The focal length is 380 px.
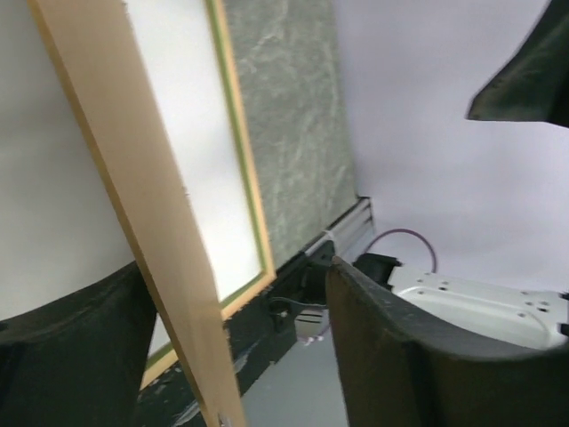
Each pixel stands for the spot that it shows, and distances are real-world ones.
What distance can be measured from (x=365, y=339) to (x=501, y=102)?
0.193 metres

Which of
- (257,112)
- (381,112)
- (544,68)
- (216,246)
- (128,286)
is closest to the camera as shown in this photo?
(128,286)

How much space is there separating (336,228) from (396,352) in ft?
2.138

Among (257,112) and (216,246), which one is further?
(257,112)

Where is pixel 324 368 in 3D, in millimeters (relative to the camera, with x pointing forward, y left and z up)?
(698, -71, -281)

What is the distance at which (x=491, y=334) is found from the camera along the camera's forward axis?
0.458 metres

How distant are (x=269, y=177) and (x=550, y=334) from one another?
1.234ft

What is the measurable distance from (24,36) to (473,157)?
26.64 inches

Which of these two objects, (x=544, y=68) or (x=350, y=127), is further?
(x=350, y=127)

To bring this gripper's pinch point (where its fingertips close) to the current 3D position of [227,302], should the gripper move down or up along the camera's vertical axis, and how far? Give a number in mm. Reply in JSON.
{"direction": "down", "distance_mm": 92}

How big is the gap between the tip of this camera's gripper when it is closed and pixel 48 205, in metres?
0.234

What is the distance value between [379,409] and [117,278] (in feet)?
0.252

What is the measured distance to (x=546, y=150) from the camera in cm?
63.4

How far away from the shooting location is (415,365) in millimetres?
65

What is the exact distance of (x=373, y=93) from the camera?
2.459 ft

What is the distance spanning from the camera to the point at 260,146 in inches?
20.73

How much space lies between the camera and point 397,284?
0.517 metres

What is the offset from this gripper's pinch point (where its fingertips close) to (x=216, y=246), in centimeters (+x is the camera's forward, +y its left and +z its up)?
(31.1, 6.7, -2.2)

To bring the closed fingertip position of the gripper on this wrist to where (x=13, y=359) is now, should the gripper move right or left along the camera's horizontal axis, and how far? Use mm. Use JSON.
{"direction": "left", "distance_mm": 26}

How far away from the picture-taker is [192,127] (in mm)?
425

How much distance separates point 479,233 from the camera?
0.739 metres

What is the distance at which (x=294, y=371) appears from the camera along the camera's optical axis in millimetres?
618

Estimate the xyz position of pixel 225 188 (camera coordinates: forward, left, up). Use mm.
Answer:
(472, 74, 31)

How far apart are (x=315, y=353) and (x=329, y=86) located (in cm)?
46.9

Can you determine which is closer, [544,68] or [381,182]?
[544,68]

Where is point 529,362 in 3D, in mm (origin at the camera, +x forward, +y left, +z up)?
(44, -27, -16)

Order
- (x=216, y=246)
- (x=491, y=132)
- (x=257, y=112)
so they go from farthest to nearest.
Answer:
1. (x=491, y=132)
2. (x=257, y=112)
3. (x=216, y=246)
